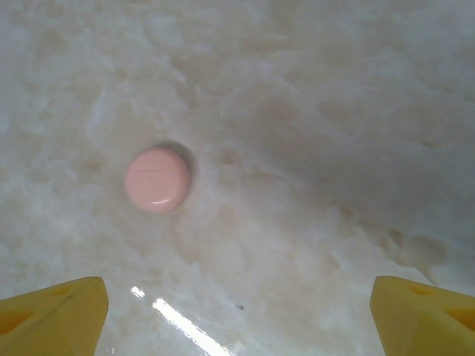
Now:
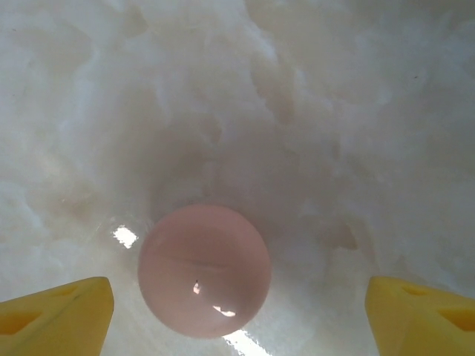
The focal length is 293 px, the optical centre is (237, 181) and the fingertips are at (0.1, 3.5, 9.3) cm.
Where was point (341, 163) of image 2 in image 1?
[220, 123]
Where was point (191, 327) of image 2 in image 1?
[151, 203]
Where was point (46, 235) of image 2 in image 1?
[79, 183]
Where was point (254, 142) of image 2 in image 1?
[179, 120]
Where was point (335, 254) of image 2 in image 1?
[223, 168]
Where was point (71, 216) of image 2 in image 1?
[92, 170]
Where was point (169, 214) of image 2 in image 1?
[139, 156]
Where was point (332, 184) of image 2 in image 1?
[217, 134]
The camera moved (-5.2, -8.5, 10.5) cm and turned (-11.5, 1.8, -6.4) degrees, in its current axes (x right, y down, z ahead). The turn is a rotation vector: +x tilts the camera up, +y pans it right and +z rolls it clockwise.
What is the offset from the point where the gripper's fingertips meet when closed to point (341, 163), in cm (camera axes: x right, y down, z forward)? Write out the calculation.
In image 1: (220, 123)
Lens distortion: small
Corrected for the turn = (220, 123) rotated by (11.5, -1.8, 6.4) degrees = (220, 56)
Disparity in x = 220 - 341 = -121 px
Pixels from centre = 220 - 237 = -17 px
Depth = (focal length × move right - pixels from centre × move ahead) / disparity = (293 × (-5.2) - (-17) × 10.5) / (-121) = (-1523.6 - (-178.5)) / (-121) = -1345.1 / (-121) = 11.1 cm
Right of the camera = (x - centre x) × depth / focal length = (341 - 237) × 11.1 / 293 = 3.9 cm
Down from the camera = (y - centre y) × depth / focal length = (163 - 181) × 11.1 / 293 = -0.7 cm
Offset = (right, down, depth) - fingertips = (3.9, -0.7, 11.1) - (0.1, 3.5, 9.3) = (3.8, -4.2, 1.8) cm
Between the fingers? no
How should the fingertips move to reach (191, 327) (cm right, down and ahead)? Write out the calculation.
In image 1: (151, 203)
Lens distortion: small
Corrected for the turn = (151, 203) rotated by (11.5, -1.8, 6.4) degrees = (141, 134)
Disparity in y = 134 - 327 = -193 px
Pixels from centre = 134 - 181 = -47 px
Depth = (focal length × move down - pixels from centre × move ahead) / disparity = (293 × (-8.5) - (-47) × 10.5) / (-193) = (-2490.5 - (-493.5)) / (-193) = -1997 / (-193) = 10.3 cm
Right of the camera = (x - centre x) × depth / focal length = (191 - 237) × 10.3 / 293 = -1.6 cm
Down from the camera = (y - centre y) × depth / focal length = (327 - 181) × 10.3 / 293 = 5.1 cm
Offset = (right, down, depth) - fingertips = (-1.6, 5.1, 10.3) - (0.1, 3.5, 9.3) = (-1.7, 1.6, 1.0) cm
Between the fingers? no
